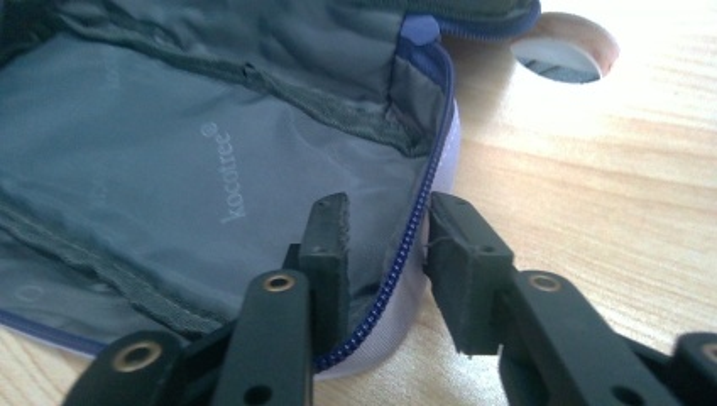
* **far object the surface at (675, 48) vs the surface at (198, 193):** surface at (675, 48)
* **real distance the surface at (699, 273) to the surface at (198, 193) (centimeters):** 16.9
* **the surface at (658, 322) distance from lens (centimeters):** 11.4
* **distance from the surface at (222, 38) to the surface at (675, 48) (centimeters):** 20.9
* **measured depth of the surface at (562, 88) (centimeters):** 16.1
